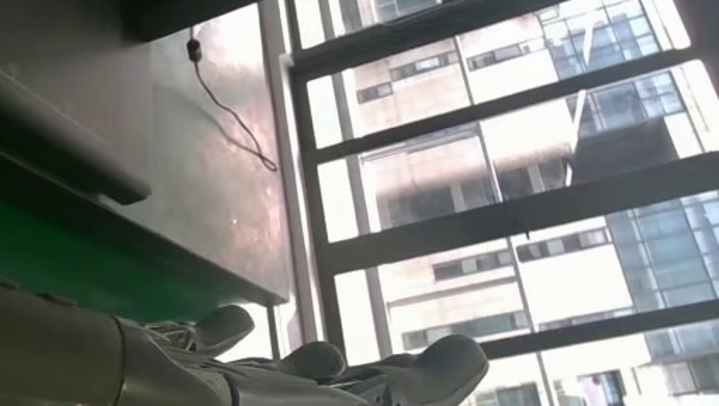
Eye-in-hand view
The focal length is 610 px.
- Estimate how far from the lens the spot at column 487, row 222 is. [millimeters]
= 3361
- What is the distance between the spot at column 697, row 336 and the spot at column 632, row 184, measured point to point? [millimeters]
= 773
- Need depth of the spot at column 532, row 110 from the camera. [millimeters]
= 3461
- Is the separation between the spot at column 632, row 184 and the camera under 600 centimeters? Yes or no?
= yes
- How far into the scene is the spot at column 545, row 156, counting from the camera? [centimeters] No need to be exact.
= 336
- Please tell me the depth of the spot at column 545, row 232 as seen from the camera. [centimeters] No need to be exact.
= 324
